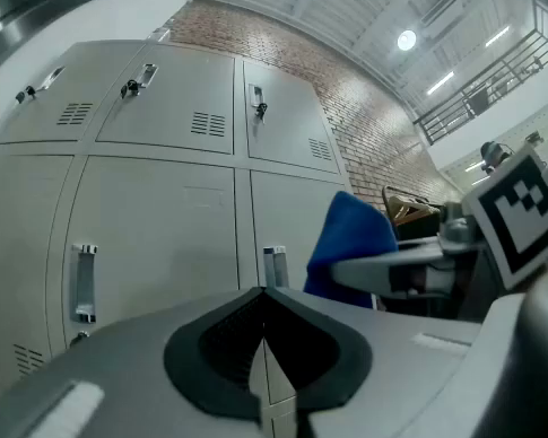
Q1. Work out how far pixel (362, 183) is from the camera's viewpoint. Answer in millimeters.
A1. 1411 mm

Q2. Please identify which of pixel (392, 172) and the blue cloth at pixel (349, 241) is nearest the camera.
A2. the blue cloth at pixel (349, 241)

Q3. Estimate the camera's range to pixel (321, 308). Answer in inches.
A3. 3.1 in

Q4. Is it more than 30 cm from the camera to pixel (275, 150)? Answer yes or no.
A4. yes

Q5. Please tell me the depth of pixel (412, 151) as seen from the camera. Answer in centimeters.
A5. 273.3 cm

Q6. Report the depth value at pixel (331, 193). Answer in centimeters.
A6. 40.1 cm

